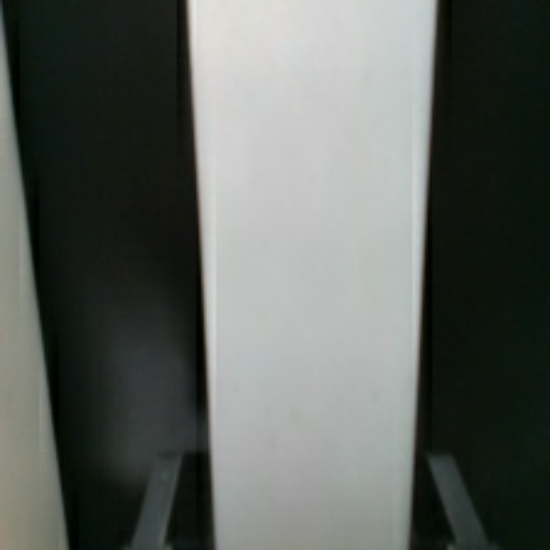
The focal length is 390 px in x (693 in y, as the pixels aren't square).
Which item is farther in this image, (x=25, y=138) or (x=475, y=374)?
(x=475, y=374)

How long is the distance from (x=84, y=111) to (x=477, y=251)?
9.0 cm

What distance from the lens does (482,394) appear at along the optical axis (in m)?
0.101

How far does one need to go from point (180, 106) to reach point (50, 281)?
3.5cm

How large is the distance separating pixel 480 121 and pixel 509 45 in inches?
0.43

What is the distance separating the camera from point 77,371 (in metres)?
0.089

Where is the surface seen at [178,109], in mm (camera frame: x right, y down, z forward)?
(-21, -19, 82)

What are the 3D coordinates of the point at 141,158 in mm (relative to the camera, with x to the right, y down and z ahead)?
(-29, -13, 83)

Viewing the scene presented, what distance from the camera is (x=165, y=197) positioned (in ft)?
0.277

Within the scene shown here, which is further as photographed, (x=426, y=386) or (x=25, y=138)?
(x=426, y=386)

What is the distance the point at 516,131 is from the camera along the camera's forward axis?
0.295 feet

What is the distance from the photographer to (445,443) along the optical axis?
0.335ft

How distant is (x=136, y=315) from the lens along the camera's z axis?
8.9 centimetres

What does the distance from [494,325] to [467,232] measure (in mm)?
16

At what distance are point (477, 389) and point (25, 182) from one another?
10.7 centimetres

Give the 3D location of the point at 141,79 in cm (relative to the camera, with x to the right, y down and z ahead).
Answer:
(-2.8, -2.2, 8.0)

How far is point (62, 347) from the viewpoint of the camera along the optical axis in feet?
0.288

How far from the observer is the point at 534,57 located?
0.287 feet

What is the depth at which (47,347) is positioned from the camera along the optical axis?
80 millimetres
